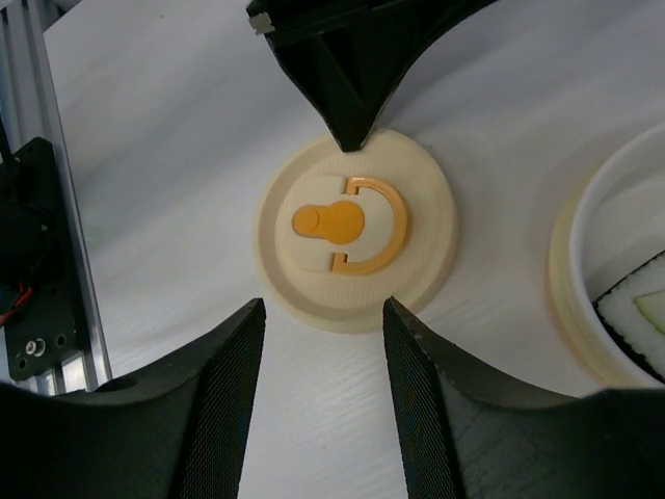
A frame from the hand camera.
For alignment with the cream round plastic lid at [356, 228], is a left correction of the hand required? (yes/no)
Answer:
no
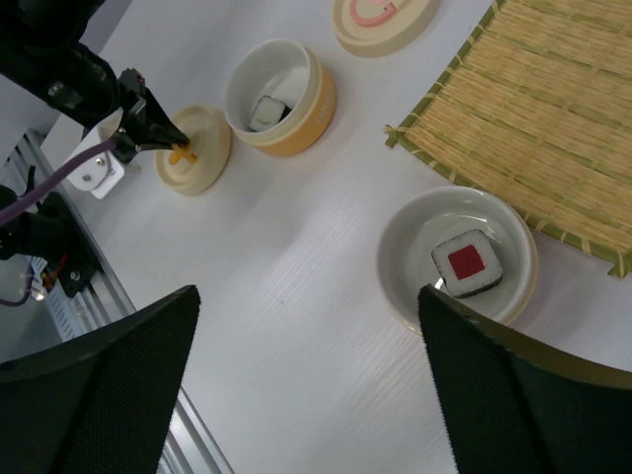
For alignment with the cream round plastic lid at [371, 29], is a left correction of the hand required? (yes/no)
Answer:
no
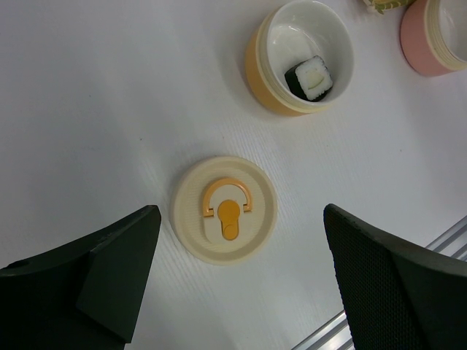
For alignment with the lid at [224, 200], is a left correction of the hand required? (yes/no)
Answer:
yes
